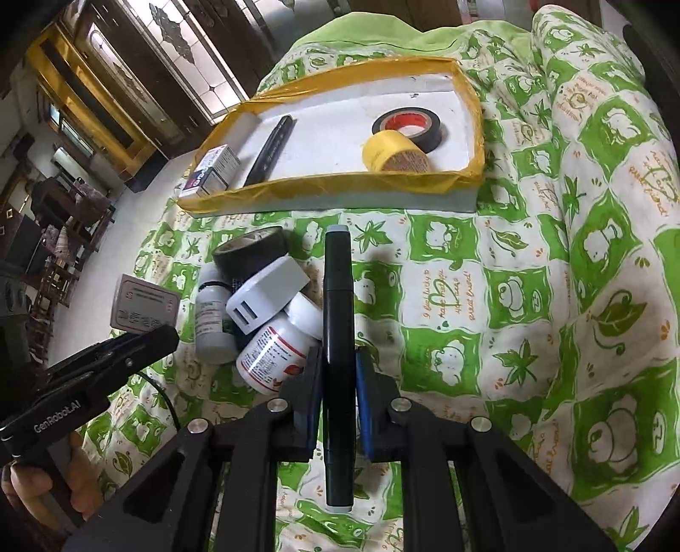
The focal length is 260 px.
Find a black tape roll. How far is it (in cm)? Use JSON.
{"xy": [251, 251], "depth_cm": 17.3}
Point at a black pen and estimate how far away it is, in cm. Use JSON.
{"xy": [272, 149], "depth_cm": 25.4}
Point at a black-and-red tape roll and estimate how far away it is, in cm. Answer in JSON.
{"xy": [408, 123], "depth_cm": 20.7}
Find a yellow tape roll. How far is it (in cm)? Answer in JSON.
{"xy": [393, 153], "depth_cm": 14.6}
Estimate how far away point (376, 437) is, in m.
0.069
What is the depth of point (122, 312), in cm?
11.7
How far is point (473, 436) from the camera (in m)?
0.061
